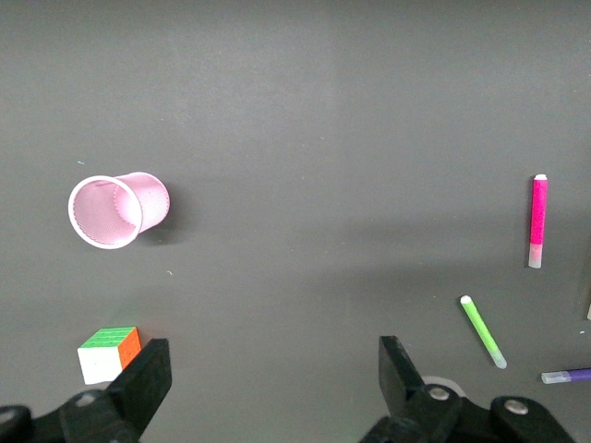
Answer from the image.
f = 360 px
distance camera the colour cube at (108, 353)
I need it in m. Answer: Maybe 0.511 m.
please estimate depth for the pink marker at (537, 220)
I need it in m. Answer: The pink marker at (537, 220) sits about 0.493 m away.
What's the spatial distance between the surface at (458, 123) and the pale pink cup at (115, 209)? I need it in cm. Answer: 48.9 cm
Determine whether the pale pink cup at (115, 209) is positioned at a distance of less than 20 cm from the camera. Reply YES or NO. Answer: NO
